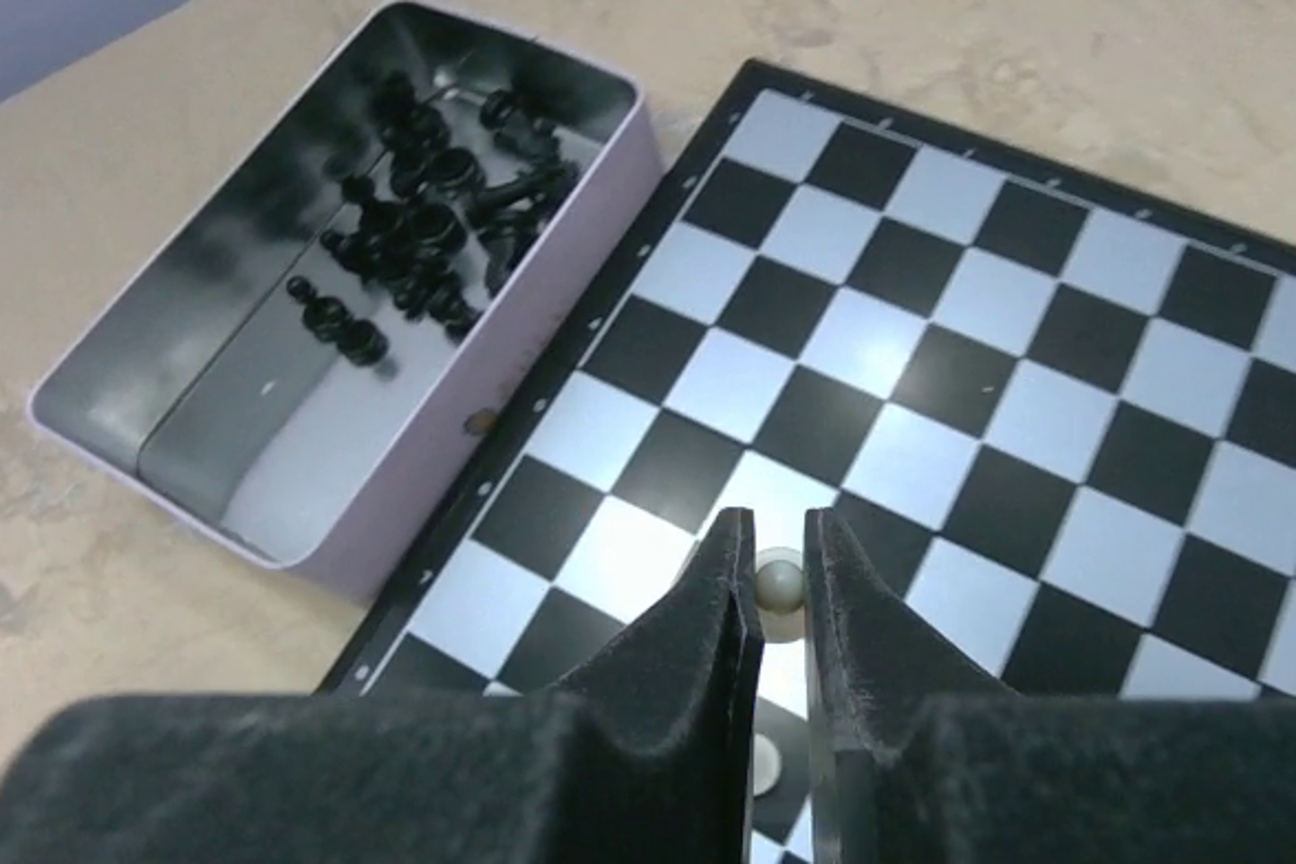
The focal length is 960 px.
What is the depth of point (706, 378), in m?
0.306
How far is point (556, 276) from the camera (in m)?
0.305
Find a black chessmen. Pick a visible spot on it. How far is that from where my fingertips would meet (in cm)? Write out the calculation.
Where the fingertips would meet: pixel (781, 528), depth ≈ 15.0 cm
Black chessmen: pixel (336, 327), depth ≈ 32.5 cm
Forward = object depth - fingertip depth = 32.5 - 15.0 = 17.5 cm
Right of the fingertips ≈ -15.4 cm
Down from the fingertips ≈ -5.0 cm
Distance = √(forward² + right² + down²) = √(17.5² + (-15.4)² + (-5.0)²) = 23.8 cm
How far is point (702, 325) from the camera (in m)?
0.314
